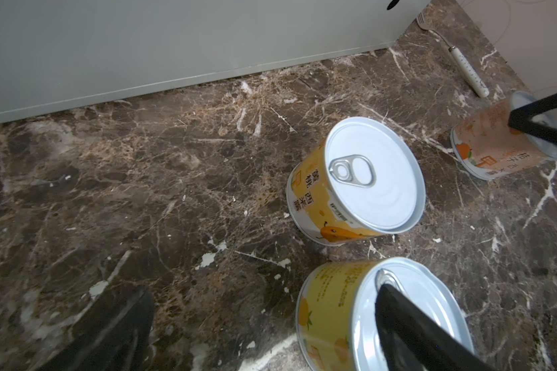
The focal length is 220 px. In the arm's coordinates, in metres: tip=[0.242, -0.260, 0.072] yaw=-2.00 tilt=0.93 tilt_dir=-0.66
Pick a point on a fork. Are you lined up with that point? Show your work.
Fork: pixel (469, 74)
Spot straight below the gripper: (232, 293)
Error right in the image ≈ 0.341 m
Error up in the image ≈ 0.268 m
Image right, in the arm's axes = (cos(yaw), sin(yaw)) = (cos(-2.00), sin(-2.00)) = (-0.416, -0.909)
Image up, in the arm's axes = (-sin(yaw), cos(yaw)) = (0.909, -0.416)
Move = error right * image right + error up * image up = 0.341 * (-0.416, -0.909) + 0.268 * (0.909, -0.416) = (0.102, -0.421) m
Goal = tip + move = (0.242, -0.260) + (0.102, -0.421) = (0.344, -0.681) m
Length of the move = sqrt(0.102^2 + (-0.421)^2) = 0.433 m
Lined up (within 0.02 m)? 0.433 >= 0.02, so no
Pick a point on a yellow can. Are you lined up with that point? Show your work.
Yellow can: pixel (355, 188)
Spot straight below the gripper: (232, 293)
Error right in the image ≈ 0.061 m
Error up in the image ≈ 0.054 m
Image right, in the arm's axes = (cos(yaw), sin(yaw)) = (cos(-2.00), sin(-2.00)) = (-0.416, -0.909)
Image up, in the arm's axes = (-sin(yaw), cos(yaw)) = (0.909, -0.416)
Move = error right * image right + error up * image up = 0.061 * (-0.416, -0.909) + 0.054 * (0.909, -0.416) = (0.024, -0.078) m
Goal = tip + move = (0.242, -0.260) + (0.024, -0.078) = (0.266, -0.338) m
Length of the move = sqrt(0.024^2 + (-0.078)^2) = 0.082 m
Lined up (within 0.02 m)? 0.082 >= 0.02, so no
